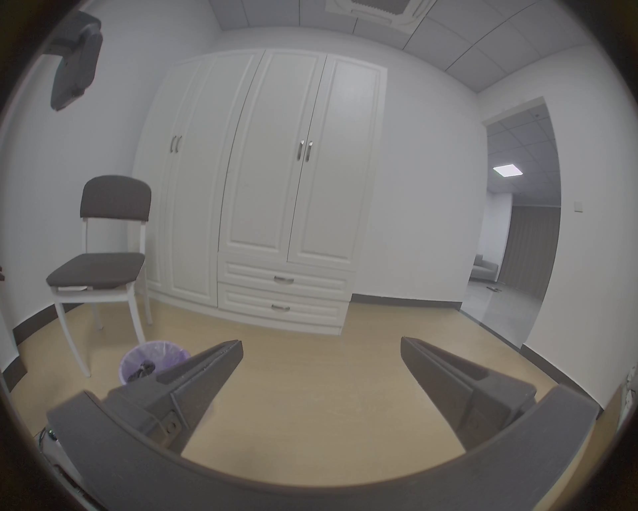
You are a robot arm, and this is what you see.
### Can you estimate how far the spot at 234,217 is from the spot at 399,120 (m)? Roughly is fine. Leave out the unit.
1.66

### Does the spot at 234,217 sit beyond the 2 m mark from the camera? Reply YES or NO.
NO

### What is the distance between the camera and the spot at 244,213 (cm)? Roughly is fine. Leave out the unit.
86

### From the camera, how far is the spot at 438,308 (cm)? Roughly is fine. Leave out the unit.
173

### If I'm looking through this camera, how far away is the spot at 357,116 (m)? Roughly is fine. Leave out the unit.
0.79

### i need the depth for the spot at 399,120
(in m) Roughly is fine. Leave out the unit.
1.27

